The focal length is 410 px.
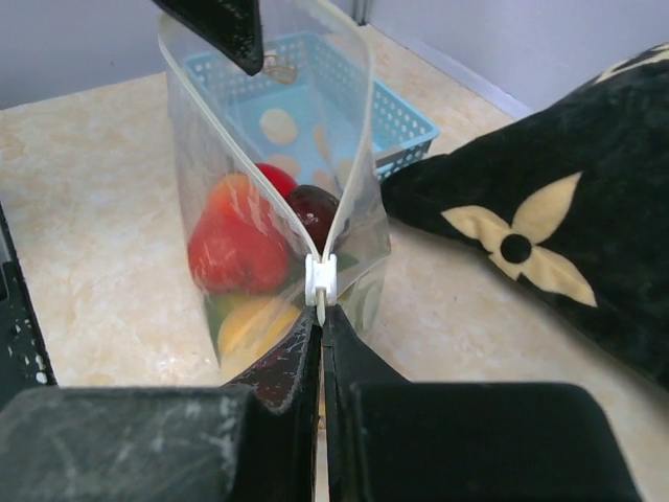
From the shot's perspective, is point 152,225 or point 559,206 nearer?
point 559,206

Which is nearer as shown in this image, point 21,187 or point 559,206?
point 559,206

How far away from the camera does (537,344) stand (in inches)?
16.01

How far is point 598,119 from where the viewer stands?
0.356m

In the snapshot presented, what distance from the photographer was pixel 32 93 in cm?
62.9

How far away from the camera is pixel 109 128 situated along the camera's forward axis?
564 millimetres

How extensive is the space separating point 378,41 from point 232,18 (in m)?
0.651

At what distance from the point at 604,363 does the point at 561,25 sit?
0.484 meters

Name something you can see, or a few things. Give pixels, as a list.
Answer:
- food [235, 244]

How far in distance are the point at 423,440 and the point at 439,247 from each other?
1.495ft

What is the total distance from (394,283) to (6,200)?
45.4cm

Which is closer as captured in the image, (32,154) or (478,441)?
(478,441)

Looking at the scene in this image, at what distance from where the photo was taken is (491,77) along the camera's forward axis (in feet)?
2.340

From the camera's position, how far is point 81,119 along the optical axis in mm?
570

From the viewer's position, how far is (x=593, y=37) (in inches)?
22.17

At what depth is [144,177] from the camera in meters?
0.510

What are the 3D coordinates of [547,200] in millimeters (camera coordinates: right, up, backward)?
(191, 49, -366)

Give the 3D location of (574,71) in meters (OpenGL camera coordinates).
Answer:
(0.355, 0.271, -0.599)
